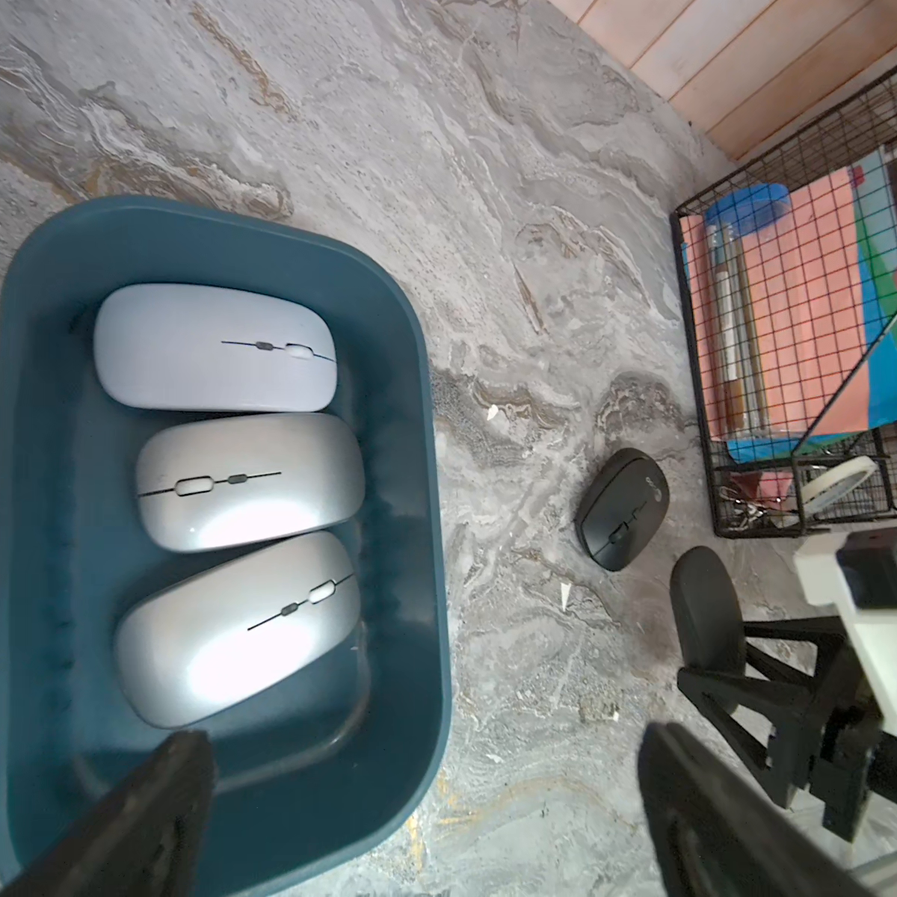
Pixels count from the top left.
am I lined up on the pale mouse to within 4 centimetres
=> No
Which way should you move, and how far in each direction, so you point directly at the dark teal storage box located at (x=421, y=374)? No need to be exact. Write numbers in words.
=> Zero centimetres left, one centimetre up
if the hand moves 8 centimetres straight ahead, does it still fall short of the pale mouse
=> Yes
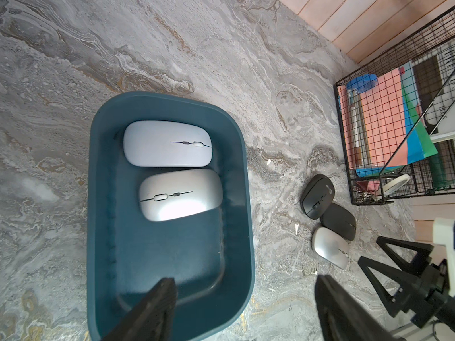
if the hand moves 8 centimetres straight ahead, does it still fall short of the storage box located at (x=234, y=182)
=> Yes
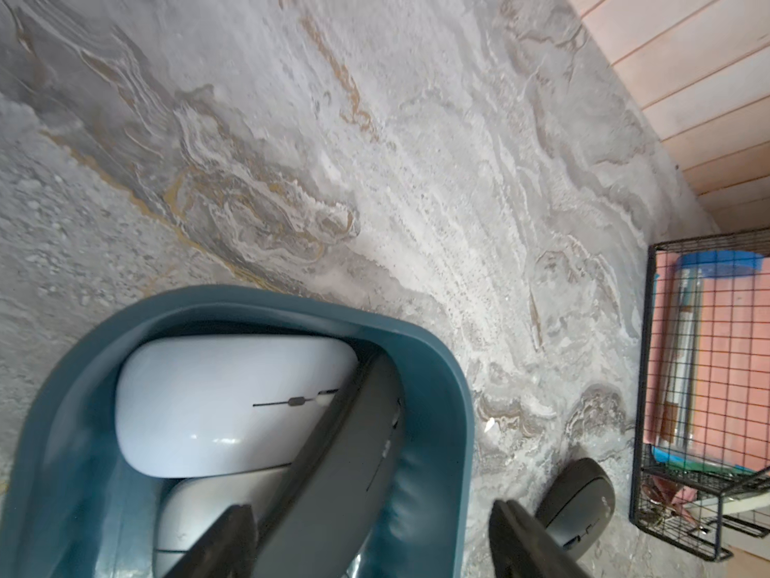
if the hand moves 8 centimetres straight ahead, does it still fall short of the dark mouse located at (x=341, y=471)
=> No
